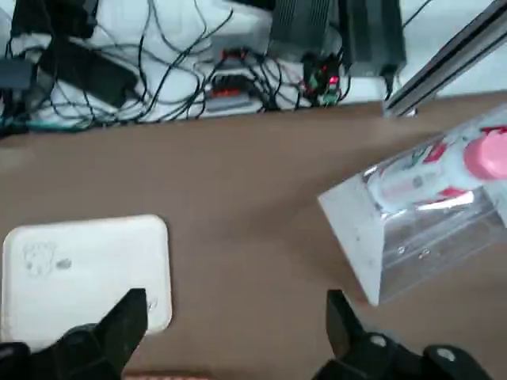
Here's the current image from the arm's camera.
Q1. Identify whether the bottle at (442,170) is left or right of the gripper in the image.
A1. The bottle at (442,170)? right.

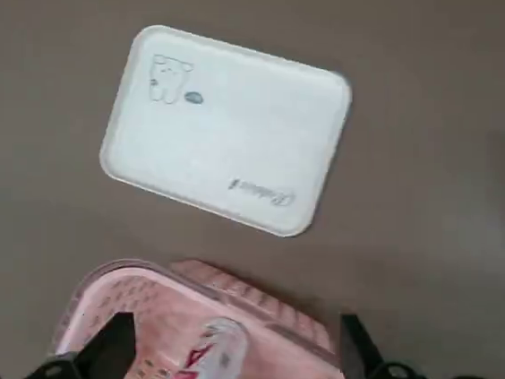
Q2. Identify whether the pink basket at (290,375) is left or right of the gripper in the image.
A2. The pink basket at (290,375)? right.

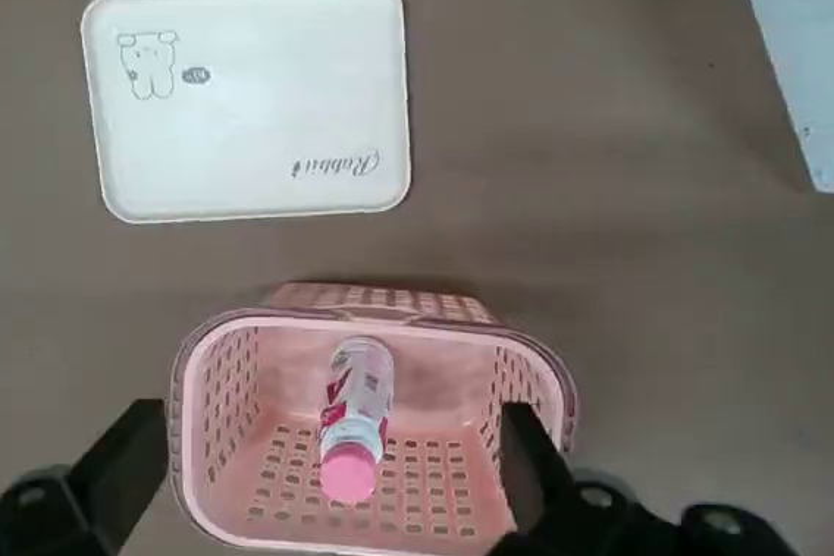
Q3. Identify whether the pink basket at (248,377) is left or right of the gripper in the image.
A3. The pink basket at (248,377)? left.

